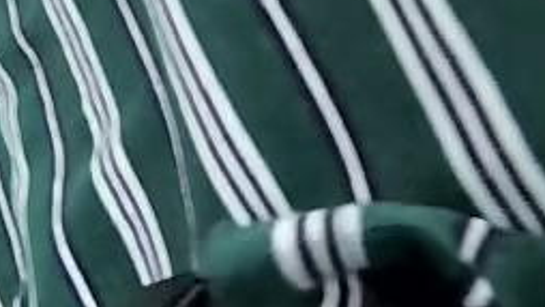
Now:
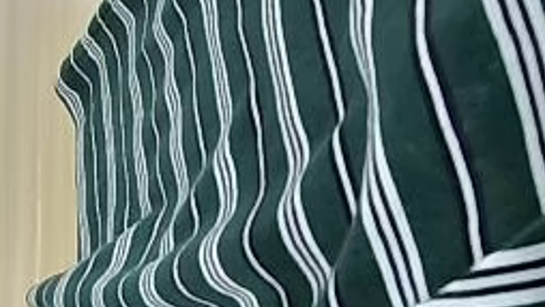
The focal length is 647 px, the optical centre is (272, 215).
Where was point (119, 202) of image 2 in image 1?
out of view
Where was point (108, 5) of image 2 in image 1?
out of view
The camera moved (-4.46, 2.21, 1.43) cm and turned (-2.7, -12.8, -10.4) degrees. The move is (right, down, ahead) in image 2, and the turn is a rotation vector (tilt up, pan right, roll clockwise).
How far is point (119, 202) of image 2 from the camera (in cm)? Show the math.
In image 1: out of view, so can't triangulate
Depth ~ 28.5 cm
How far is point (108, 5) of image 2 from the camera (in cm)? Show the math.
In image 1: out of view, so can't triangulate
Depth ~ 32.2 cm
